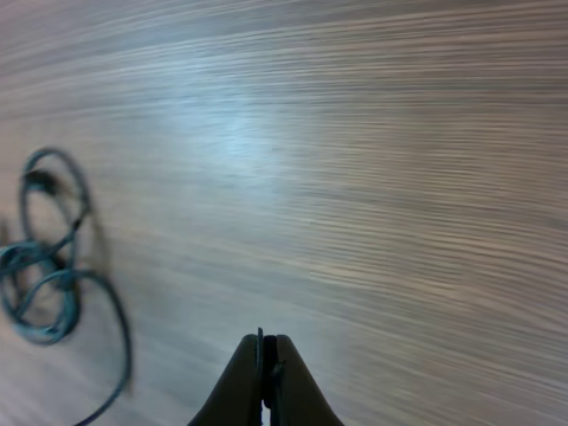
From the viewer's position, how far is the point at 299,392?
0.065 meters

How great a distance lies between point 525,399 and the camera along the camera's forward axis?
19.4cm

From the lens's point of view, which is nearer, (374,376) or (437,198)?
(437,198)

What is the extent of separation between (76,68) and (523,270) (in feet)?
1.169

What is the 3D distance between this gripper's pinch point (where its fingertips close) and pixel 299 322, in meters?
0.158

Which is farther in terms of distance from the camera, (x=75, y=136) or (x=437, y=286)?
(x=75, y=136)

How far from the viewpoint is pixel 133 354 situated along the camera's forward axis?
327 mm

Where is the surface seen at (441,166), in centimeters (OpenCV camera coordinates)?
(8.1, -2.4, 19.9)

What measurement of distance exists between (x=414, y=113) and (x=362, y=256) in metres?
0.083

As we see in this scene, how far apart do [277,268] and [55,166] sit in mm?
246

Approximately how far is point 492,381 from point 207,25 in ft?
0.887

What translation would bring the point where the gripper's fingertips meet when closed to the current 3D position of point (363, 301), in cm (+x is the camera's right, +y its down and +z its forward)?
(5.1, 1.7, 13.2)

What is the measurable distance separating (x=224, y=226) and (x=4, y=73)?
30.3 cm

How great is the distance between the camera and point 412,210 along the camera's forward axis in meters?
0.208

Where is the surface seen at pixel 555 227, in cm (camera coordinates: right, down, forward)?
(12.5, 0.7, 18.0)

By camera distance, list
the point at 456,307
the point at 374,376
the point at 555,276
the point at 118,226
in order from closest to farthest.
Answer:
the point at 555,276, the point at 456,307, the point at 374,376, the point at 118,226

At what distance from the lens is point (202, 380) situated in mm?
293

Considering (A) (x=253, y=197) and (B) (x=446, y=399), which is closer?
(B) (x=446, y=399)

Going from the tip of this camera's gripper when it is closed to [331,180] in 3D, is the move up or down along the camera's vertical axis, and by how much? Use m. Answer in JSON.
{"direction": "up", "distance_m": 0.054}

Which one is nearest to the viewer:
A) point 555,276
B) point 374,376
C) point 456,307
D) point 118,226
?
point 555,276

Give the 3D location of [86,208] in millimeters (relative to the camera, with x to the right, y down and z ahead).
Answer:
(-176, -4, 334)

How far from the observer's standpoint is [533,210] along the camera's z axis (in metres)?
0.183

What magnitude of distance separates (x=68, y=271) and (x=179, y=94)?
20.6cm

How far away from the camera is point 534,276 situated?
18.6 cm

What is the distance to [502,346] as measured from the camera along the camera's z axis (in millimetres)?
196

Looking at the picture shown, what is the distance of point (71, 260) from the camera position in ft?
1.160

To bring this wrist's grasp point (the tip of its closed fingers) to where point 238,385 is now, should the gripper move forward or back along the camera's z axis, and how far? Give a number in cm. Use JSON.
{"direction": "back", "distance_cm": 2.8}
